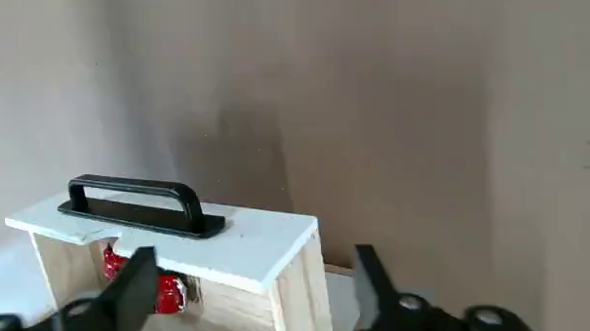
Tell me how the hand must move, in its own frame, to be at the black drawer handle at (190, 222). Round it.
Left: 6 centimeters, then down: 4 centimeters, then forward: 12 centimeters.

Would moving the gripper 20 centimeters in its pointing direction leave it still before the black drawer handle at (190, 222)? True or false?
False.

